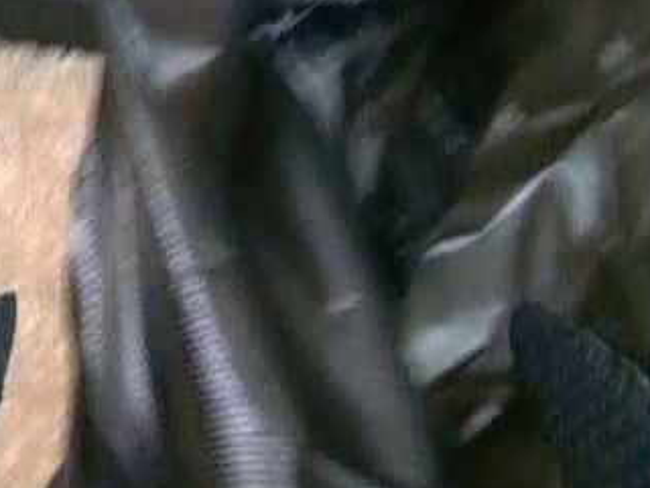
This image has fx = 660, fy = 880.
the surface at <25, 59> to the surface at <66, 169> dist (mm): 65
the surface at <25, 59> depth value (mm): 419
depth at the surface at <21, 267> (mm): 382
viewer distance to the surface at <7, 116> (mm): 405
distance camera to the surface at <66, 169> (mm): 408
